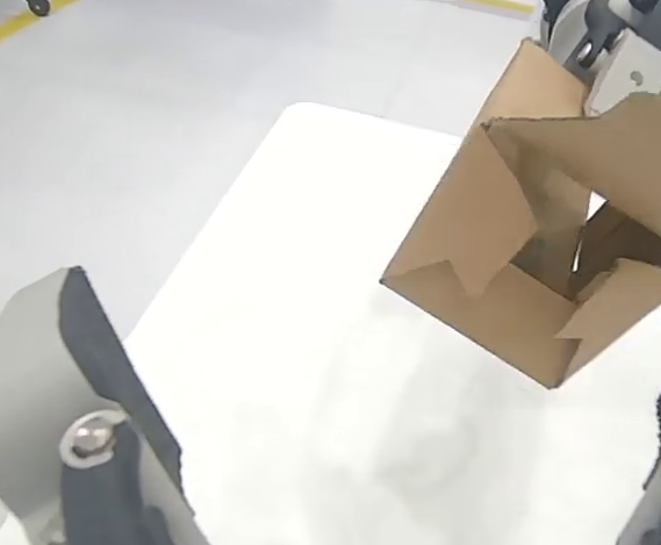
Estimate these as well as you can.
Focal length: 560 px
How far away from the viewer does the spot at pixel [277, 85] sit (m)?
around 1.99 m
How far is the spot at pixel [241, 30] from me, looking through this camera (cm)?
around 229 cm
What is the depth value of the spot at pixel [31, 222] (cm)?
around 143 cm
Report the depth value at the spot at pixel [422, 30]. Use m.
around 2.41 m
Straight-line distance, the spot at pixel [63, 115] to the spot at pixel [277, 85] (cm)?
around 67 cm
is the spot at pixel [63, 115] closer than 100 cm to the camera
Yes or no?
no
